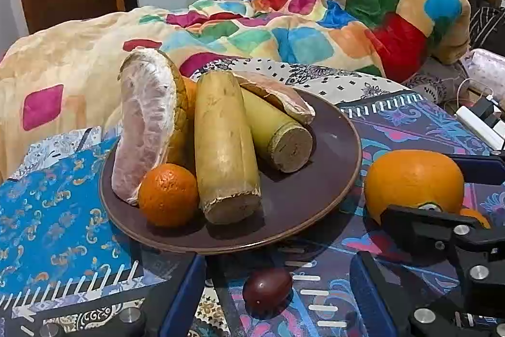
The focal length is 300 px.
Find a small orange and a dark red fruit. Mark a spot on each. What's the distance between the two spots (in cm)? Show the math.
Small orange: at (169, 198), depth ≈ 15.1 cm
Dark red fruit: at (268, 287), depth ≈ 13.5 cm
Offset in the image plane ≈ 6.8 cm
Depth offset = 15.1 - 13.5 = 1.6 cm
Straight-line distance = √(offset in the image plane² + depth offset²) = √(6.8² + 1.6²) = 7.0 cm
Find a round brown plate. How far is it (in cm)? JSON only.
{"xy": [294, 200], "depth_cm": 18.1}
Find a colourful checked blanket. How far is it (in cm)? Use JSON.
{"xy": [54, 83], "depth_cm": 40.1}
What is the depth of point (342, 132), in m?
0.22
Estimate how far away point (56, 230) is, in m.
0.17
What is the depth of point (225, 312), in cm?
14.0
